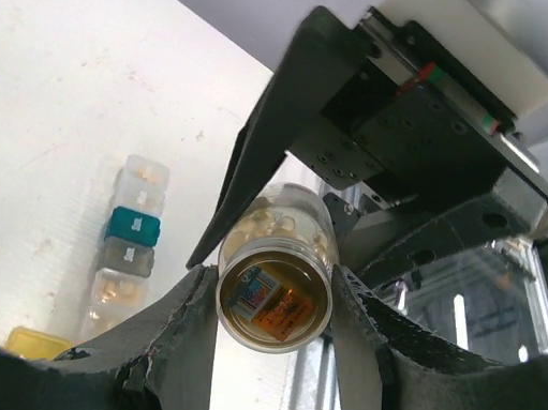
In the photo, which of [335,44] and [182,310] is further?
[335,44]

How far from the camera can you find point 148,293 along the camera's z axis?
1.134 feet

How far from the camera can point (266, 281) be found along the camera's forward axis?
140 mm

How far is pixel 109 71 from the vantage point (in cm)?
44.0

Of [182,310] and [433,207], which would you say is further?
[433,207]

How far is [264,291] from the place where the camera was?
0.462ft

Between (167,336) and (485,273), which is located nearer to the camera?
(167,336)

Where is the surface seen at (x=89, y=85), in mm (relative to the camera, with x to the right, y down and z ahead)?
(-181, -117, 416)

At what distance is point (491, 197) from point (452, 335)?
0.505 meters

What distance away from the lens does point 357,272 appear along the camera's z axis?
6.81 inches

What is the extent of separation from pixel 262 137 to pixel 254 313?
6.4 cm

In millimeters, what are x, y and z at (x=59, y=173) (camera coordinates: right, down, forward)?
(-180, -26, 353)

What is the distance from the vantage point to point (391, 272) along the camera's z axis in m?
0.170

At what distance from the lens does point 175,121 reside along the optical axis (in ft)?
1.506

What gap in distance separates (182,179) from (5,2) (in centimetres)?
23.4

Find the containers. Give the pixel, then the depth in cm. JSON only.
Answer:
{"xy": [131, 245], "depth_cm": 33.3}

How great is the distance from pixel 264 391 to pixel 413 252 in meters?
0.255

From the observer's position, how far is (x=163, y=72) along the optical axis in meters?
0.485
